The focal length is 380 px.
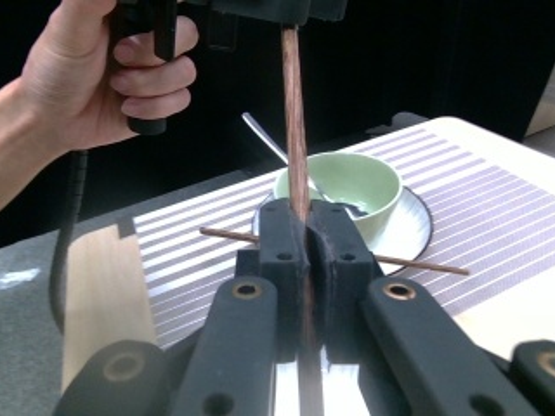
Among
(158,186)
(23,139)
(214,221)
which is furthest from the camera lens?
(158,186)

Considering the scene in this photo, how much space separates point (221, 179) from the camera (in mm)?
1543

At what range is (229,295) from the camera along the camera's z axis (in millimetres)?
69

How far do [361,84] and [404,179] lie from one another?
1.24 meters

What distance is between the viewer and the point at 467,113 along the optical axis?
151.5 centimetres

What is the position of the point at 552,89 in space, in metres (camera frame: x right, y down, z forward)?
(1.085, -0.470, 1.509)

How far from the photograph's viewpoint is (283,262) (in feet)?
0.25

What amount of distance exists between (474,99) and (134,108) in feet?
5.05

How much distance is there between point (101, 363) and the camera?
2.12 inches

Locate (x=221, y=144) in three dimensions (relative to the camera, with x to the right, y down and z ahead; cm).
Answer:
(-22.2, -24.8, 147.1)

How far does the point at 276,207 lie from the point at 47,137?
0.19m

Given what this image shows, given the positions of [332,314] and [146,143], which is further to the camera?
[146,143]

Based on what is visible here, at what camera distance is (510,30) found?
1.24m

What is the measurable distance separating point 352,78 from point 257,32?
47.7cm

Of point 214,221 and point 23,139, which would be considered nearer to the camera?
point 23,139

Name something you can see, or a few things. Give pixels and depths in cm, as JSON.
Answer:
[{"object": "green bowl", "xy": [340, 186], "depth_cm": 41.7}]

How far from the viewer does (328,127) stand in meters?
1.66

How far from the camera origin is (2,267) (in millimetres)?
1395
